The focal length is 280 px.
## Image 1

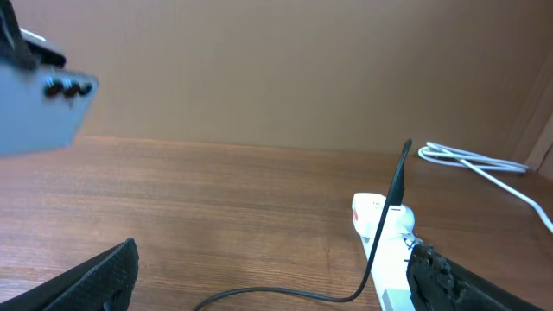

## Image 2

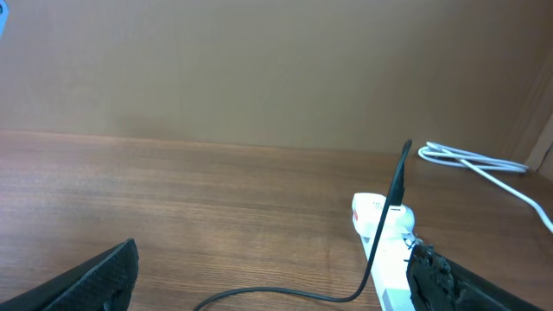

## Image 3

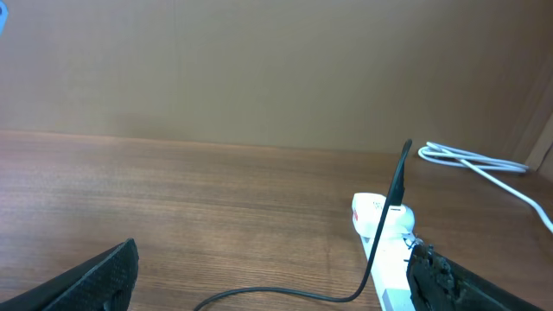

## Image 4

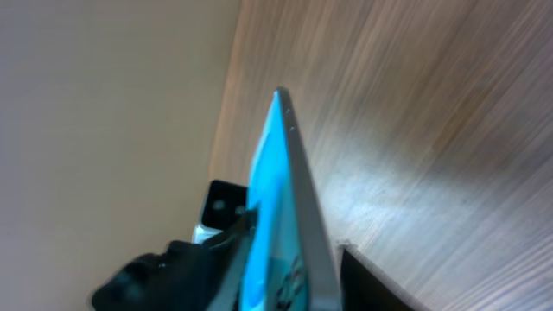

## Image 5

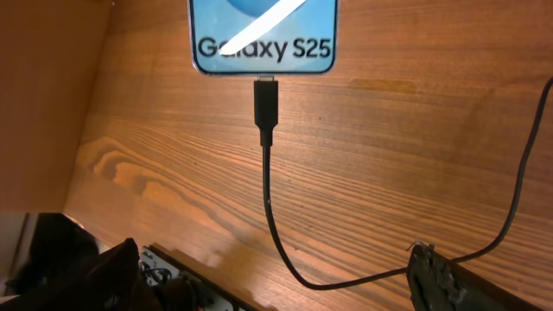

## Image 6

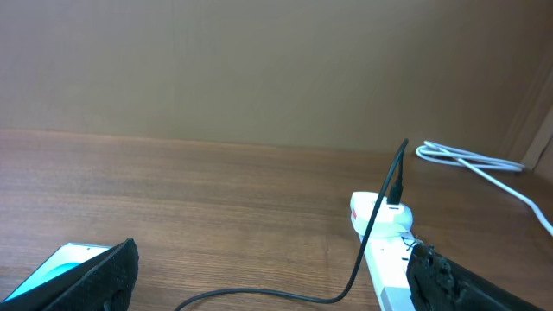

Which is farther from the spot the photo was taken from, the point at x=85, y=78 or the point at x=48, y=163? the point at x=85, y=78
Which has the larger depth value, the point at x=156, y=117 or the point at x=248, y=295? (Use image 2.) the point at x=156, y=117
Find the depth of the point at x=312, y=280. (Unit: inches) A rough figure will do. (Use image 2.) 12 inches
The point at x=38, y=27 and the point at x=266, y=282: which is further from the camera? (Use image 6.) the point at x=38, y=27
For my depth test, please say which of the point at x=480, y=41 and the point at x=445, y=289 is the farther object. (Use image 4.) the point at x=445, y=289
